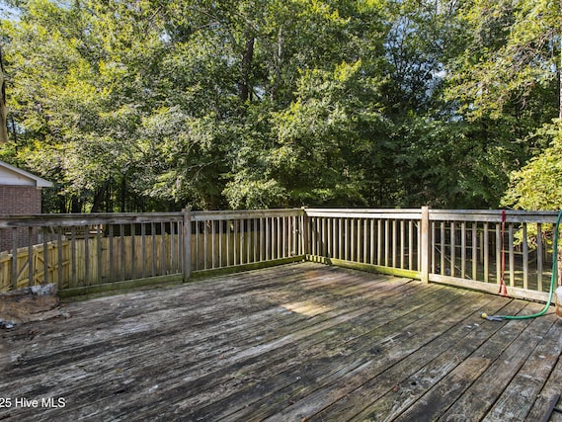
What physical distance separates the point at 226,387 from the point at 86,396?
2.22 feet

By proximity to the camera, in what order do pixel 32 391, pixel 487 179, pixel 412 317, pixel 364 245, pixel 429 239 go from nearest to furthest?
pixel 32 391
pixel 412 317
pixel 429 239
pixel 364 245
pixel 487 179

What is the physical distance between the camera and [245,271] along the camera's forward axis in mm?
4762

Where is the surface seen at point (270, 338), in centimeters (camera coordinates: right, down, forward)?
(-7, 90, 234)

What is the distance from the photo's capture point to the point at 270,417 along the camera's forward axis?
1462mm

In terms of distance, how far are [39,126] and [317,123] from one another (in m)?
10.6

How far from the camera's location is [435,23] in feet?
30.9

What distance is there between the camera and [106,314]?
2.91 m

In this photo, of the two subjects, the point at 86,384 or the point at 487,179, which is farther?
the point at 487,179

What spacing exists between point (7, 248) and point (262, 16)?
9.59m

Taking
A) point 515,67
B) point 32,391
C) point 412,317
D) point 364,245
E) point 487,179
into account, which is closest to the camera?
point 32,391

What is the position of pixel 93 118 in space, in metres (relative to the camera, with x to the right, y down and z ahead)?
(-5.17, -2.57, 9.26)

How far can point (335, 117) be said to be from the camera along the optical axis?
7214 millimetres

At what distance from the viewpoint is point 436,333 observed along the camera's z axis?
237cm

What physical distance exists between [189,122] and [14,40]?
28.1 ft

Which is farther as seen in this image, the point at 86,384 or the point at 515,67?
the point at 515,67

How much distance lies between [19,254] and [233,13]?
24.9ft

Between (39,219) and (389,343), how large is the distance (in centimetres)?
341

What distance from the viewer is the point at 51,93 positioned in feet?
33.3

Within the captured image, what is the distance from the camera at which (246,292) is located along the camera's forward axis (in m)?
3.64

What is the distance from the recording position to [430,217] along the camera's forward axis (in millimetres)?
3871

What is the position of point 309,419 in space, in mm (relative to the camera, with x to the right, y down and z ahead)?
(127, 913, 1438)

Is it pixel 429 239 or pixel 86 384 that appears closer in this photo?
pixel 86 384
